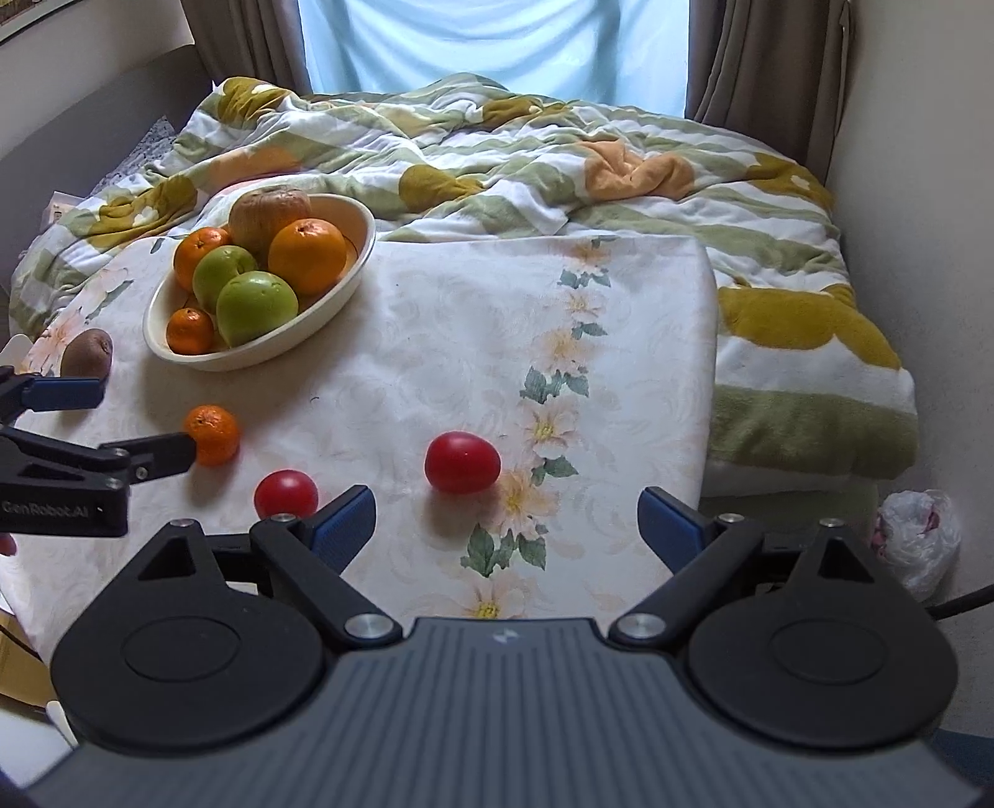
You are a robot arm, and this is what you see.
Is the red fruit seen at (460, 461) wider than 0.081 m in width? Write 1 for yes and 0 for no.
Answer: 0
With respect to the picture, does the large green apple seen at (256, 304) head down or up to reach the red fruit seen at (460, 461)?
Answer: down
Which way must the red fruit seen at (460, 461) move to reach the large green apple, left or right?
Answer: left
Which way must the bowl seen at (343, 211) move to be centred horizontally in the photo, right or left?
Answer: right
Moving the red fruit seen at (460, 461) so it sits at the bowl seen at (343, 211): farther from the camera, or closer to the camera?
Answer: farther
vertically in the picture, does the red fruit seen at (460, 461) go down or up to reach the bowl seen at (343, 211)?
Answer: up
